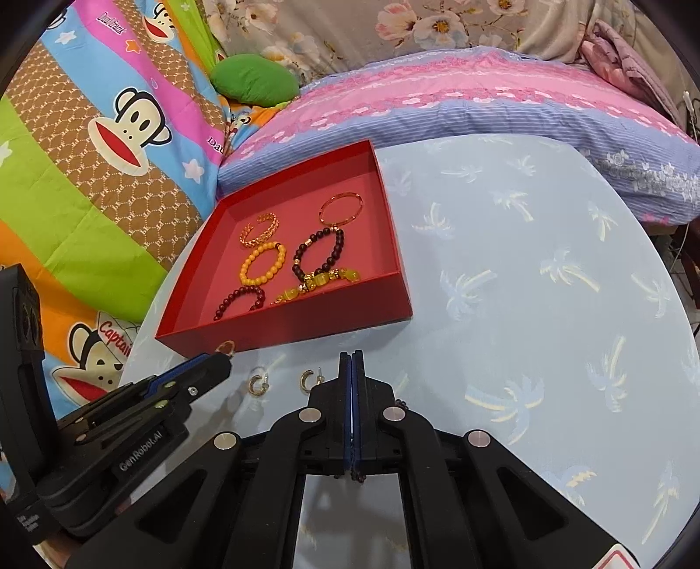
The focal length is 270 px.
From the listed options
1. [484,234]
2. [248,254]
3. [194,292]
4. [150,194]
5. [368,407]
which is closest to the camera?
[368,407]

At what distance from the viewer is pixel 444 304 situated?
19.2 centimetres

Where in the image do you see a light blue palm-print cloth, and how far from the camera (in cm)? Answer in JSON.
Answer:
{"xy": [525, 285], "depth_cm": 17.4}

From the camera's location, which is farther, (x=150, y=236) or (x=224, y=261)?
(x=150, y=236)

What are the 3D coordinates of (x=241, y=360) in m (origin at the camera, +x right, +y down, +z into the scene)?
(-0.099, 0.059, 0.227)

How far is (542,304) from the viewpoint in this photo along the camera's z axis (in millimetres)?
160

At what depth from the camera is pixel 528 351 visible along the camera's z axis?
147 mm

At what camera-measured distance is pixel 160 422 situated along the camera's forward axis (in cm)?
7.6

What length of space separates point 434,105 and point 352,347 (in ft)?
1.397

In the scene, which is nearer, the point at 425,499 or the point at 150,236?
the point at 425,499

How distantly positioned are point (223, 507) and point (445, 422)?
0.135m

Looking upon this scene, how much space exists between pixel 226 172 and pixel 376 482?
2.042ft

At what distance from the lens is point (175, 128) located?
0.430 m

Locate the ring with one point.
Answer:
(228, 348)

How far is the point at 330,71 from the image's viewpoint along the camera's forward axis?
2.914ft

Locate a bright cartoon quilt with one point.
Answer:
(110, 145)

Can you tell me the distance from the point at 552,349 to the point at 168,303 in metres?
0.345

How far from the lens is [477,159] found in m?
0.286

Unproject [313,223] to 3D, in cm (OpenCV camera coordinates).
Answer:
(-4.5, -8.4, 31.2)

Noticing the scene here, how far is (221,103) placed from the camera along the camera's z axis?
63.9cm
